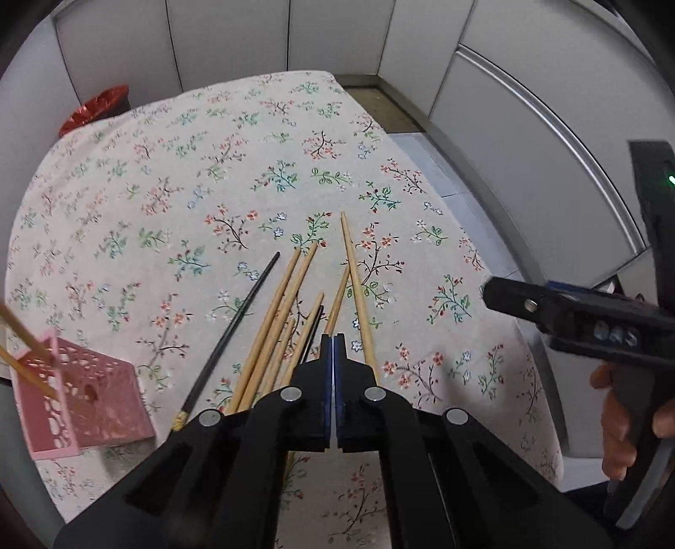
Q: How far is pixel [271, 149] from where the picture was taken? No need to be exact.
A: 270 mm
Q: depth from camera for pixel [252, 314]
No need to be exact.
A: 199 mm
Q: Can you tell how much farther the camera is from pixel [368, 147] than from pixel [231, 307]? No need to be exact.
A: 89 mm
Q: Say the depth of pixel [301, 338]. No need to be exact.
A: 193 mm
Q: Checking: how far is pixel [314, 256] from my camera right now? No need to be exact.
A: 224 mm
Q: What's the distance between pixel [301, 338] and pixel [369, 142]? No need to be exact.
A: 246 mm
